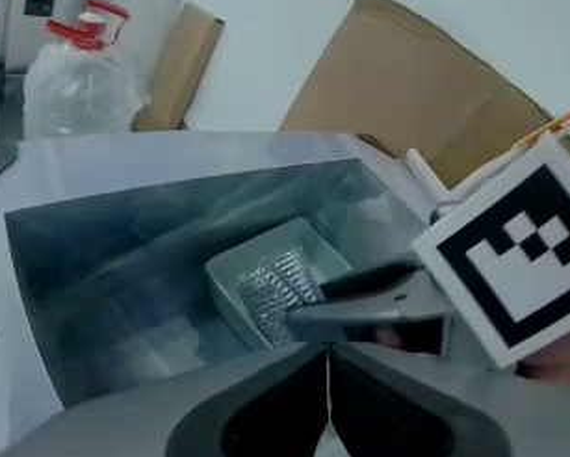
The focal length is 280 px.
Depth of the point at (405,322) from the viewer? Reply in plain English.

It's 0.121 metres away.

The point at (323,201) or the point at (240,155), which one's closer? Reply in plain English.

the point at (240,155)

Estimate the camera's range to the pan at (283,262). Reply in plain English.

Close to 0.215 metres.

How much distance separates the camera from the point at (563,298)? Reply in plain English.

The camera is 0.070 metres from the point at (563,298).

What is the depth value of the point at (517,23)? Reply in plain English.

0.272 metres, roughly.

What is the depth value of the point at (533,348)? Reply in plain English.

It's about 0.078 metres away.

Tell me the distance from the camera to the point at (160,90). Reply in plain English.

The camera is 0.826 metres from the point at (160,90).

